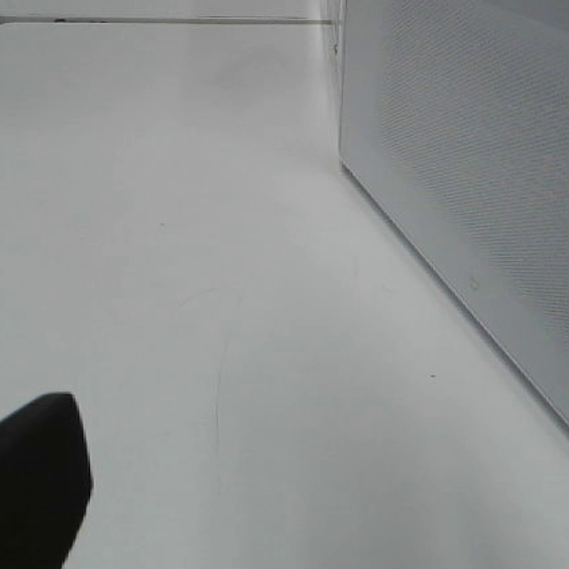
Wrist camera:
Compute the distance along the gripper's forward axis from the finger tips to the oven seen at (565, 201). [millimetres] 211 mm
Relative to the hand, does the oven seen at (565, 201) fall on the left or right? Right
